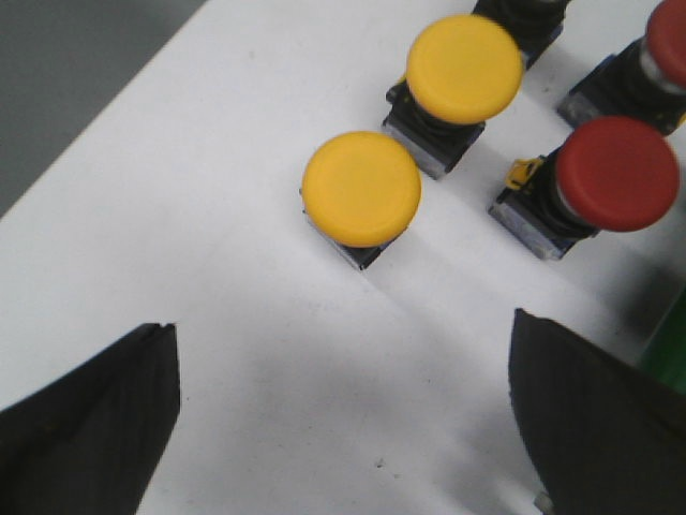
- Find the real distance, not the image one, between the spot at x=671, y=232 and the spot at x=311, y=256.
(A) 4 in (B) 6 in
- (B)
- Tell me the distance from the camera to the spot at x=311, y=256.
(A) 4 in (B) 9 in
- (B)
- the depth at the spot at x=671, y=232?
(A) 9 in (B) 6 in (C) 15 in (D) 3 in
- (A)
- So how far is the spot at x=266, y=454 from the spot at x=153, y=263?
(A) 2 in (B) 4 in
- (B)
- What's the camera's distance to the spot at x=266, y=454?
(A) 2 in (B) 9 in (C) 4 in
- (B)
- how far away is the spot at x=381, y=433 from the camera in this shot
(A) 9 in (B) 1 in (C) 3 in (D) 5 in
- (A)
